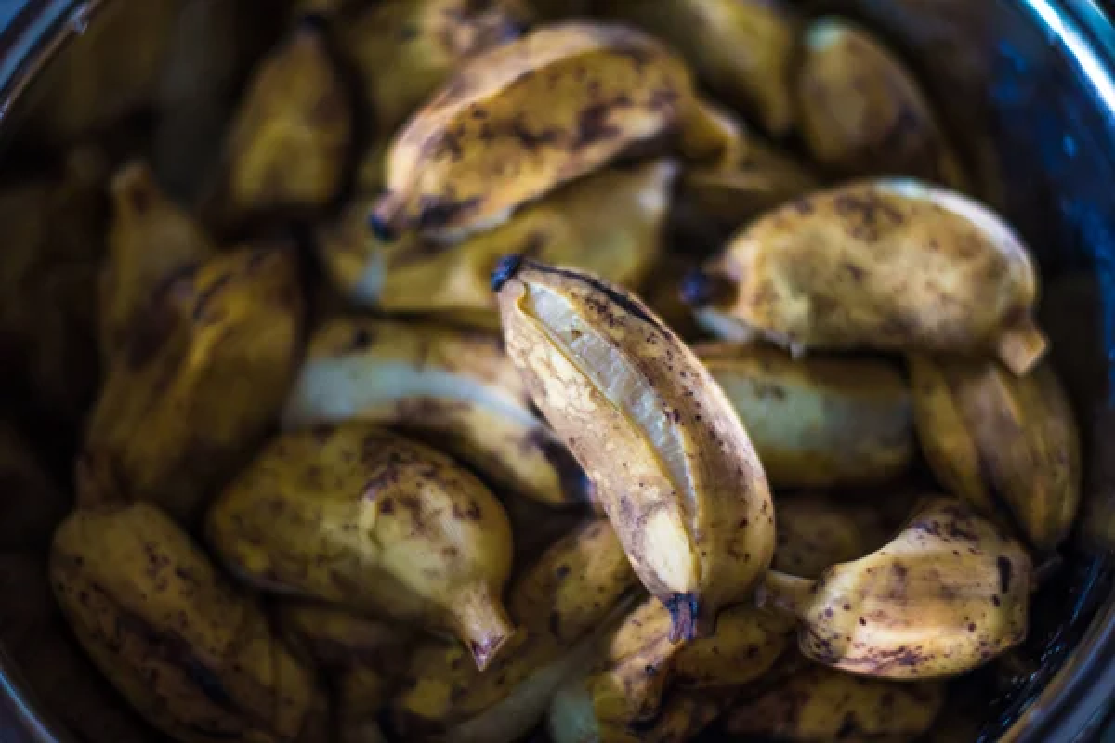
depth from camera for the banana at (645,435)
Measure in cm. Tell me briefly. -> The banana at (645,435) appears at a camera distance of 38.6 cm.
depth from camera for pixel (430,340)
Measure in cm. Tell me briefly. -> Pixel (430,340) appears at a camera distance of 47.2 cm.
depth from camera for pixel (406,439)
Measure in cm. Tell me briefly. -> Pixel (406,439) appears at a camera distance of 45.9 cm.
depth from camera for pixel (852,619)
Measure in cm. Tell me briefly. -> Pixel (852,619) appears at a camera distance of 39.7 cm.
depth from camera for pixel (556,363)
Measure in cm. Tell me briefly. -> Pixel (556,363) appears at a camera distance of 39.5 cm.
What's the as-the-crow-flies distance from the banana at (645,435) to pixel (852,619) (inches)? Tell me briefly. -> A string stretched from the banana at (645,435) to pixel (852,619) would measure 2.9 in.
